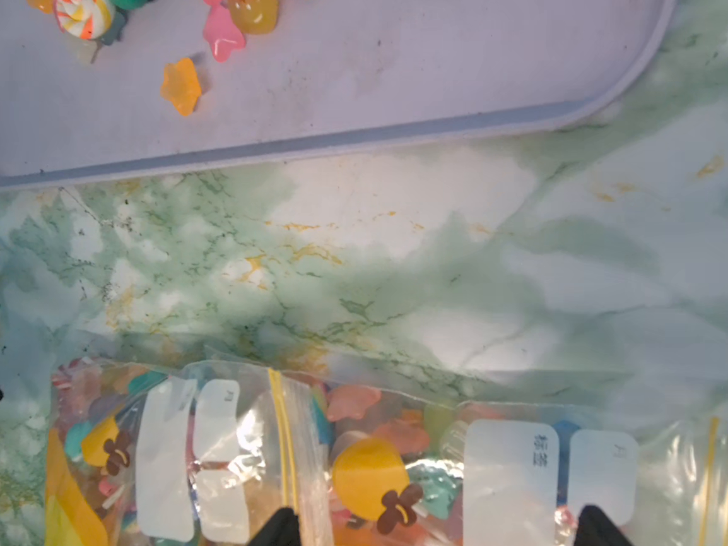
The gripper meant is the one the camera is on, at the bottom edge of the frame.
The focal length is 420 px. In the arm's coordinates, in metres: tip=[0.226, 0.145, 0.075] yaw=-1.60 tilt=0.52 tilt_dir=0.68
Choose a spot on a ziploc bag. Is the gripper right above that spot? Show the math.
Ziploc bag: pixel (463, 488)
Where the gripper would land: (474, 450)
Gap right in the picture ≈ -0.004 m
Gap up in the picture ≈ -0.012 m
Picture right, in the arm's axes = (cos(yaw), sin(yaw)) = (cos(-1.60), sin(-1.60)) = (-0.029, -1.000)
Picture up, in the arm's axes = (-sin(yaw), cos(yaw)) = (1.000, -0.029)
Move = gap right × picture right + gap up × picture up = -0.004 × (-0.029, -1.000) + (-0.012) × (1.000, -0.029) = (-0.012, 0.004) m
Target = tip + move = (0.226, 0.145) + (-0.012, 0.004) = (0.214, 0.149) m
Length of the move = √((-0.012)² + 0.004²) = 0.013 m
Lined up (within 0.02 m)? 0.013 < 0.02, so yes
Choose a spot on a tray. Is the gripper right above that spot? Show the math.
Tray: pixel (475, 28)
Where the gripper would land: (474, 450)
Gap right in the picture ≈ -0.007 m
Gap up in the picture ≈ 0.130 m
Picture right, in the arm's axes = (cos(yaw), sin(yaw)) = (cos(-1.60), sin(-1.60)) = (-0.029, -1.000)
Picture up, in the arm's axes = (-sin(yaw), cos(yaw)) = (1.000, -0.029)
Move = gap right × picture right + gap up × picture up = -0.007 × (-0.029, -1.000) + 0.130 × (1.000, -0.029) = (0.130, 0.003) m
Target = tip + move = (0.226, 0.145) + (0.130, 0.003) = (0.356, 0.148) m
Length of the move = √(0.130² + 0.003²) = 0.130 m
Lined up (within 0.02 m)? 0.130 ≥ 0.02, so no
